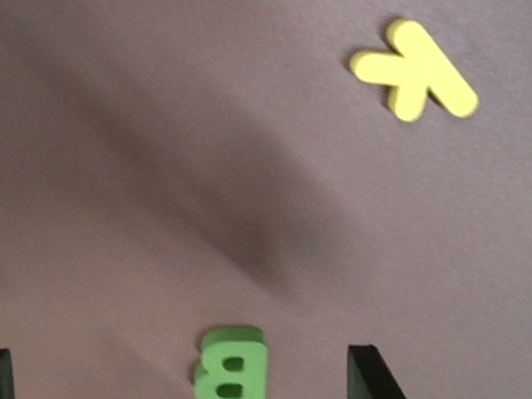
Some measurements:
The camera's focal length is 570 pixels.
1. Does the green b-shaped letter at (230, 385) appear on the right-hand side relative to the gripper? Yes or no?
Yes.
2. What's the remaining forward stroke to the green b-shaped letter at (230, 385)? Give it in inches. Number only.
1.4
